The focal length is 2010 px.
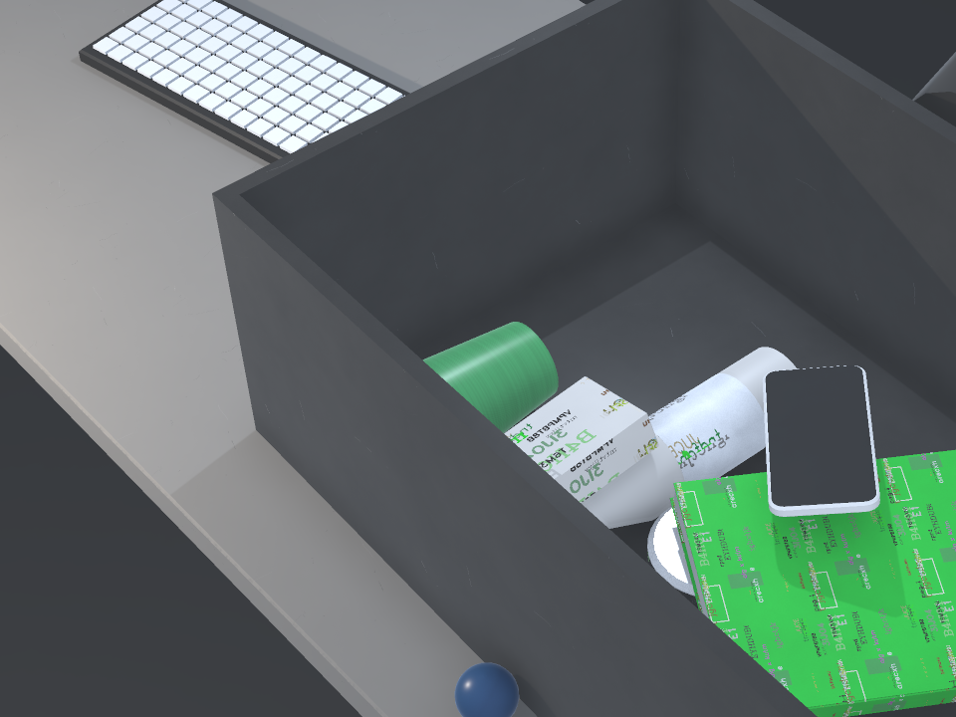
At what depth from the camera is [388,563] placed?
1340mm

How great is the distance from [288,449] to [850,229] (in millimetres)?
423

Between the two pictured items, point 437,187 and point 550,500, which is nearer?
point 550,500

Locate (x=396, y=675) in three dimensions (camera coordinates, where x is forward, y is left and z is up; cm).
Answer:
(127.8, 5.1, -20.1)

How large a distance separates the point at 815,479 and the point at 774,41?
1.042ft

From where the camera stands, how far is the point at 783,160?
1441 millimetres

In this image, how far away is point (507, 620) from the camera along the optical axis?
1.215m

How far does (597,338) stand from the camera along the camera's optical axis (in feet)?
4.861

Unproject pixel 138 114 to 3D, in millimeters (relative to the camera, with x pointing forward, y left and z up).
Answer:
(1706, 287, 207)

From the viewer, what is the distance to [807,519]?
127.6 cm

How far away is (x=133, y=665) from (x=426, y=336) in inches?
33.32

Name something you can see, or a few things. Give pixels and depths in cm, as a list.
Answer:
- ball (486, 691): 122.0 cm

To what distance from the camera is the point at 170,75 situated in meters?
1.714

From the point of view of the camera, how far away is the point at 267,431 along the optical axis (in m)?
1.418

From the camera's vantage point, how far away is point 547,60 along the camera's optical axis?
1.395 m

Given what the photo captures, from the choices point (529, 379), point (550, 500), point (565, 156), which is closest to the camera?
point (550, 500)

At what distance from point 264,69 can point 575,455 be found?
581 millimetres

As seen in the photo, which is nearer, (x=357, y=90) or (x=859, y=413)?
(x=859, y=413)
